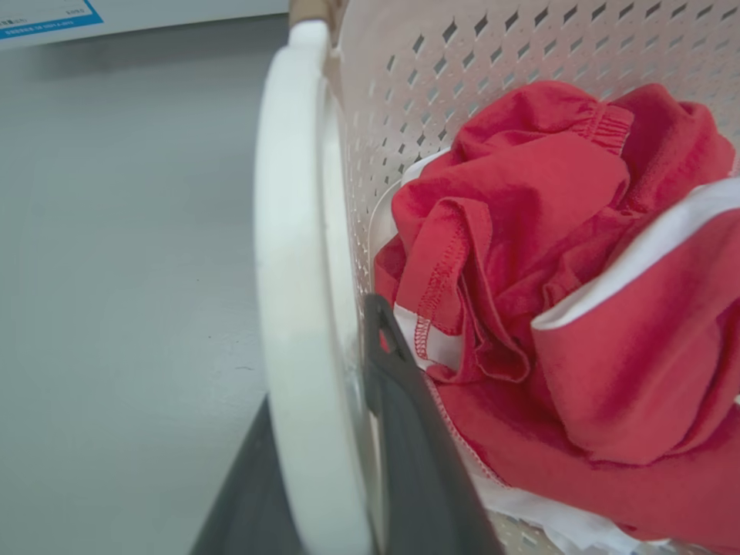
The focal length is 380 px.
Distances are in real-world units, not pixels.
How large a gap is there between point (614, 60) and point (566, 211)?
0.090 m

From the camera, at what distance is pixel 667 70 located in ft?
0.581

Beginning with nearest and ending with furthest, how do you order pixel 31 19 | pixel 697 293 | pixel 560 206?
pixel 697 293, pixel 560 206, pixel 31 19

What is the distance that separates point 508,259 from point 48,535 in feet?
0.957

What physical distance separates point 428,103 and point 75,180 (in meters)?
0.235

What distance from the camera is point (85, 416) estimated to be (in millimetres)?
209

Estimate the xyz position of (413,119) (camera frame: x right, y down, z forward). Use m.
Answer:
(0.020, -0.071, 0.172)

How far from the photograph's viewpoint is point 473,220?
0.138m

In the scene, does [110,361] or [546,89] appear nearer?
[546,89]

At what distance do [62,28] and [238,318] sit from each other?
0.214 metres

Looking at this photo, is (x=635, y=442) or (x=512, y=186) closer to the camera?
(x=635, y=442)

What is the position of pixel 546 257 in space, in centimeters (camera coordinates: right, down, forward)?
(6.6, -0.7, 14.3)

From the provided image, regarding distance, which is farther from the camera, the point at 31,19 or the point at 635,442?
the point at 31,19

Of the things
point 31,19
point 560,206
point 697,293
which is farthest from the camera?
point 31,19

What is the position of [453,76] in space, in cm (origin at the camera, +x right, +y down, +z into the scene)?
(3.6, -8.6, 16.4)

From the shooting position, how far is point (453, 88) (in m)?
0.169

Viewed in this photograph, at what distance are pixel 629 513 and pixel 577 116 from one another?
0.153m

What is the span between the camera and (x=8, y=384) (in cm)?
20.7

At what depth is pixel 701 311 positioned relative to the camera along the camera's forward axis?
0.334ft

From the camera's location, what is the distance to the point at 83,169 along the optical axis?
0.240m

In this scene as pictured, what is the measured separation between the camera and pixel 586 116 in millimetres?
166

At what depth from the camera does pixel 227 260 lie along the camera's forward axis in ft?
0.788

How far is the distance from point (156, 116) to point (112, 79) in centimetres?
4.5
